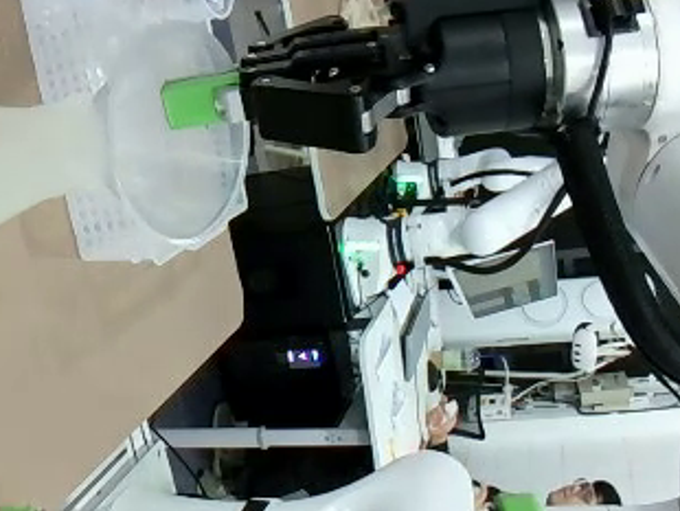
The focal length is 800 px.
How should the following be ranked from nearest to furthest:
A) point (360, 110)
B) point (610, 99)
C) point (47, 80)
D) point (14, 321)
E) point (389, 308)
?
1. point (360, 110)
2. point (610, 99)
3. point (14, 321)
4. point (47, 80)
5. point (389, 308)

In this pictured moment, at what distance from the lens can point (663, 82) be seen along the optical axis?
34.6cm

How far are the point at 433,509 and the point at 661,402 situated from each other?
4325mm

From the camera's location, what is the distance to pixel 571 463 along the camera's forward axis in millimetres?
4254

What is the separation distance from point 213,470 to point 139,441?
1766mm

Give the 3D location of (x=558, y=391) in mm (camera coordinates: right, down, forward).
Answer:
(1375, 834, 4801)

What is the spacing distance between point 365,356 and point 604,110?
5.084 feet

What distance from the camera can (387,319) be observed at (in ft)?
6.735

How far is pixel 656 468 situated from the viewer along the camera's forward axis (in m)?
4.065

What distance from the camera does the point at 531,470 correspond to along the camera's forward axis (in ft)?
13.927

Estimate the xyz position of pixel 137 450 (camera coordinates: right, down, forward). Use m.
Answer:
(-0.242, 0.234, 0.912)

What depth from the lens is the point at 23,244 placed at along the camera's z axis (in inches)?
21.59

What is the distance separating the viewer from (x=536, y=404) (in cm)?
486.5

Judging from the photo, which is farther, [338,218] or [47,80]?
[338,218]

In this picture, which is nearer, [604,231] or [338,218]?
[604,231]

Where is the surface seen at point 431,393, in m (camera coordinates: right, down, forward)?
(0.304, 0.452, 2.582)

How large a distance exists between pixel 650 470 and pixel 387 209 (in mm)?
2689

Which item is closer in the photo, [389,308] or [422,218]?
[422,218]

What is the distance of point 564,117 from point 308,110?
11.9 centimetres

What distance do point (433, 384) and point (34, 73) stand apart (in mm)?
2224

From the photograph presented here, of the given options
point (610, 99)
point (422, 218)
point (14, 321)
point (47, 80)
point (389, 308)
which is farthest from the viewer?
point (389, 308)

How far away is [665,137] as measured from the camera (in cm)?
37.1

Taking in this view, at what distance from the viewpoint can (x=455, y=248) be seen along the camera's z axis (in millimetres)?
1817
